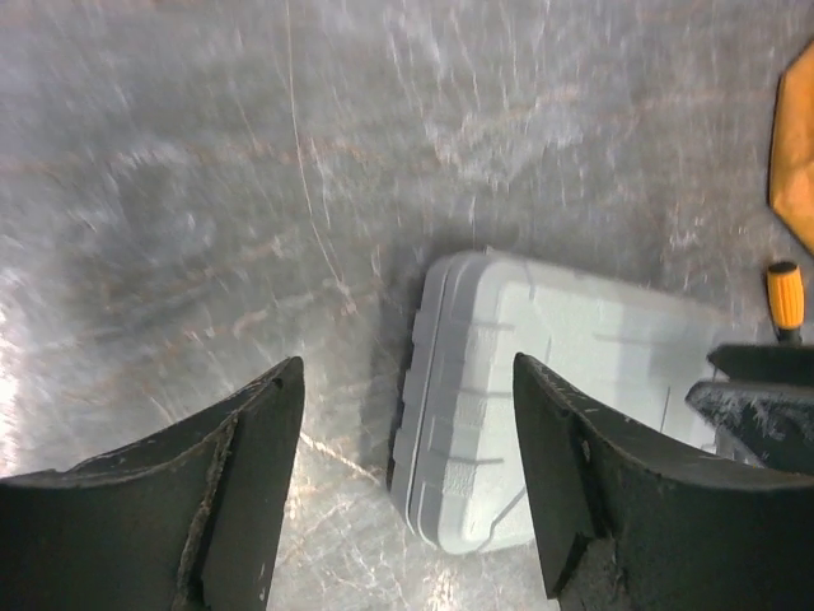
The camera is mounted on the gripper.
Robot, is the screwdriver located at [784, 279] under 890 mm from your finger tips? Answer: yes
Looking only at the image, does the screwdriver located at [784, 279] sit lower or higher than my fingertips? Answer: higher
